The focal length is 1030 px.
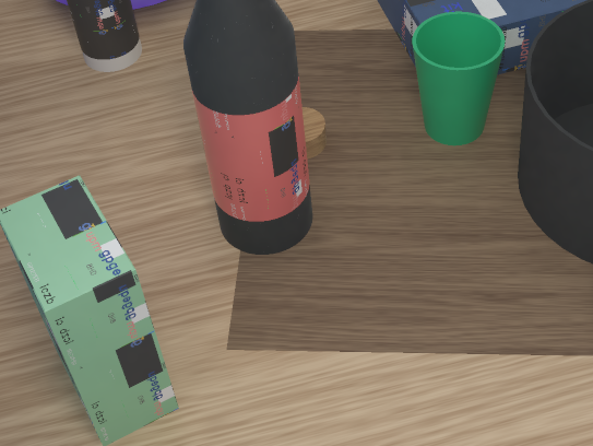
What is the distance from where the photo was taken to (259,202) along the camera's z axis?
0.768 meters

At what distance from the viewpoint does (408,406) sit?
0.716m

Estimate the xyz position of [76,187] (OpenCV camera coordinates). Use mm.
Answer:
(-140, -23, 658)

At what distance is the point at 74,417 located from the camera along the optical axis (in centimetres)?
73.1

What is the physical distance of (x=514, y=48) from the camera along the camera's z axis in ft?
2.993

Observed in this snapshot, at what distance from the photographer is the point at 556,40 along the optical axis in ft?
2.671

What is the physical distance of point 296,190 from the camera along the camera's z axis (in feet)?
2.554

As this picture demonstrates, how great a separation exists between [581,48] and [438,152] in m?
0.143

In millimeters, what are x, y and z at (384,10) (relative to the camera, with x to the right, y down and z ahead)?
(86, -205, 997)

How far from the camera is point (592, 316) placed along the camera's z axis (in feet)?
2.468

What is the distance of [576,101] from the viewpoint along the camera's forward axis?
34.75 inches

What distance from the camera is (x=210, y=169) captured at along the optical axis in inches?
30.39

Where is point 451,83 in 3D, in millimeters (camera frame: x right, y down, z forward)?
(122, -110, 814)
